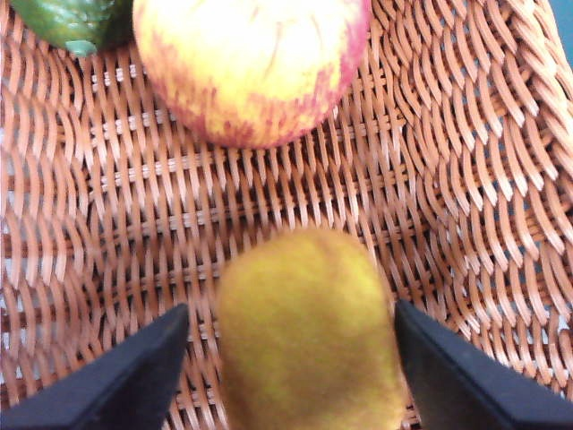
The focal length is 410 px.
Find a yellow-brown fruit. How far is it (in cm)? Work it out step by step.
Pixel: (308, 331)
Edge pixels: (220, 338), (393, 325)
Size in pixels = √((393 - 220)² + (338 - 325)²) = 173 px
True size ≈ 4.8 cm
Depth = focal length · true size / size in pixels = 410 · 4.8 / 173 = 11.4 cm
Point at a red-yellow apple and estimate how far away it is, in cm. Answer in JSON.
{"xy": [251, 64], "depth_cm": 10.4}
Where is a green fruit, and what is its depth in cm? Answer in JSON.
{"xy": [72, 21], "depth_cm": 13.4}
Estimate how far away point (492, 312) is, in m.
0.14
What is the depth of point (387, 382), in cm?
10.8
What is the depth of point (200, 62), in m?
0.11
